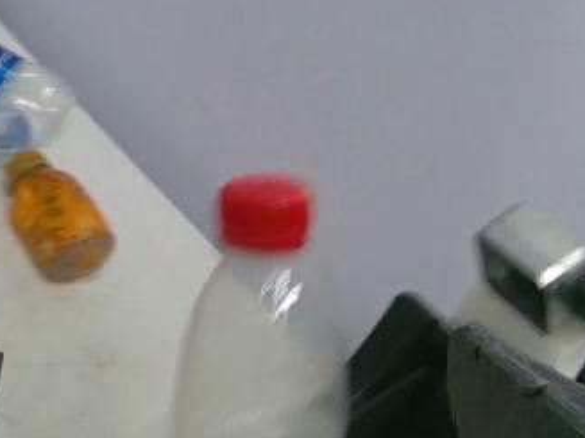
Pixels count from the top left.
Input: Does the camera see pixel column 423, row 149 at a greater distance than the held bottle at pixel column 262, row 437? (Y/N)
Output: Y.
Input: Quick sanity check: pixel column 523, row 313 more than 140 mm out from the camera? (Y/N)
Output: Y.
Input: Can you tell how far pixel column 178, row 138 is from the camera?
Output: 89.0 cm.
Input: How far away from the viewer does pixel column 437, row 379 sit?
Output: 35.2 cm.
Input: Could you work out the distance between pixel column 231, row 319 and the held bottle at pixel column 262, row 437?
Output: 4.3 cm.
